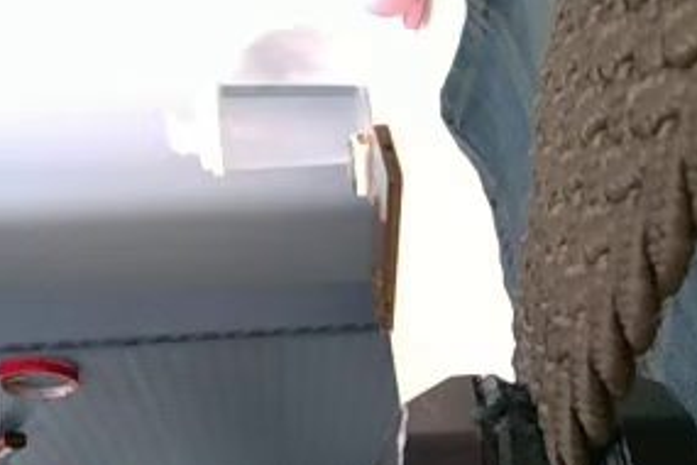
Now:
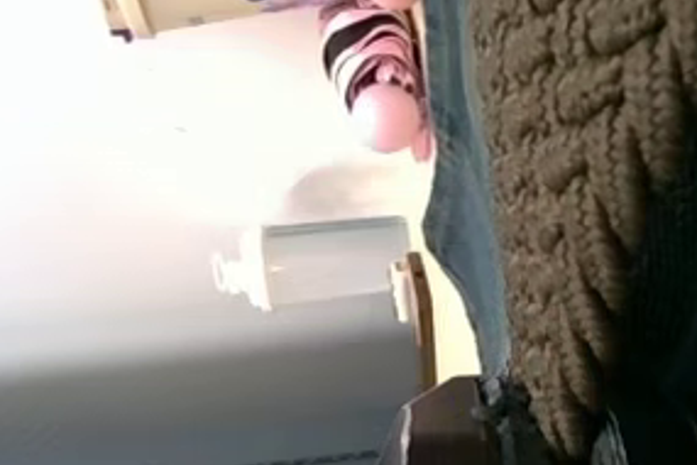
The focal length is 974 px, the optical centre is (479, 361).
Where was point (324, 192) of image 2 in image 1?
[284, 52]
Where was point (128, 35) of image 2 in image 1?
out of view
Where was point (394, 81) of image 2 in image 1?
out of view
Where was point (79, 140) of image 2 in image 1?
out of view
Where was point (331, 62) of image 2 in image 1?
out of view
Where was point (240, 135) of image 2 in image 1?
out of view
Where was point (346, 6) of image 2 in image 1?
out of view
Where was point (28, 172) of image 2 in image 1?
out of view
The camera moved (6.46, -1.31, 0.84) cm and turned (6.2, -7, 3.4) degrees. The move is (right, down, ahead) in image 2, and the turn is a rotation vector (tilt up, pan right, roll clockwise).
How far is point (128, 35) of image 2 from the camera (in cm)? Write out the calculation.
Same point in image 1: out of view, so can't triangulate
Depth by eye ≈ 60.5 cm
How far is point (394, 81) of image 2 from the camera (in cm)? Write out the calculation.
Same point in image 1: out of view, so can't triangulate
Depth by eye ≈ 58.2 cm
